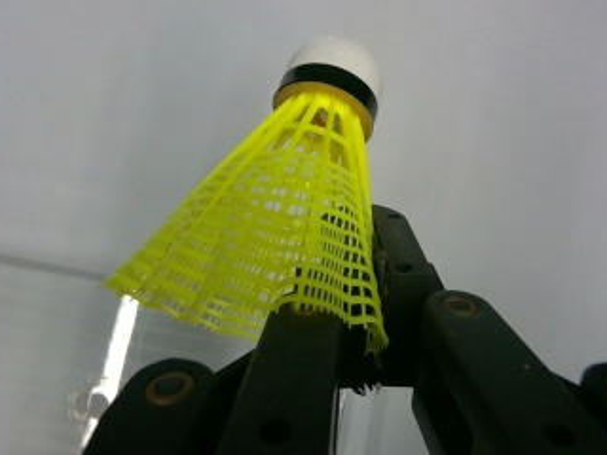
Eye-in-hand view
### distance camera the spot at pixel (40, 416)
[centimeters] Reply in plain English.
The distance from the camera to the spot at pixel (40, 416) is 23.5 cm.

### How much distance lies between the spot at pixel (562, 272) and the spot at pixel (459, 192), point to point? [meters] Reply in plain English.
The estimated distance from the spot at pixel (459, 192) to the spot at pixel (562, 272) is 0.080 m.

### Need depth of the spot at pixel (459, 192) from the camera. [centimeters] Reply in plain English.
In this image, the depth of the spot at pixel (459, 192) is roughly 24.8 cm.

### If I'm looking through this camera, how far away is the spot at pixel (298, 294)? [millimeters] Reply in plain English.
From where the picture was taken, the spot at pixel (298, 294) is about 74 mm away.

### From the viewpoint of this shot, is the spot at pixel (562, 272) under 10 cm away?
Nope

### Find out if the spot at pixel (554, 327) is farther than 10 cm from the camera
Yep

